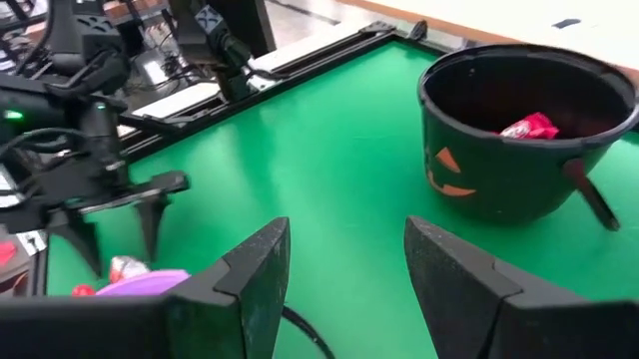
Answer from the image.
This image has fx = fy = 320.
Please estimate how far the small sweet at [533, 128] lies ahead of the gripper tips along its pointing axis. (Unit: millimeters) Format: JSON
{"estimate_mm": 266}
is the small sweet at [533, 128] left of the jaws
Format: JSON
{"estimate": false}
